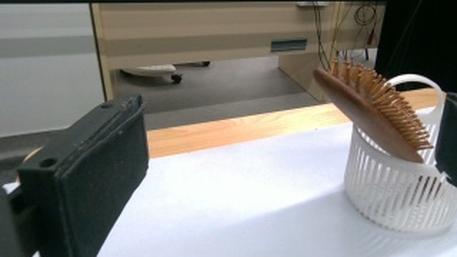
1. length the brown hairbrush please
Approx. 4.1in
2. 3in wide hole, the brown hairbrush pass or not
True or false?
True
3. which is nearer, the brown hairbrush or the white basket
The brown hairbrush
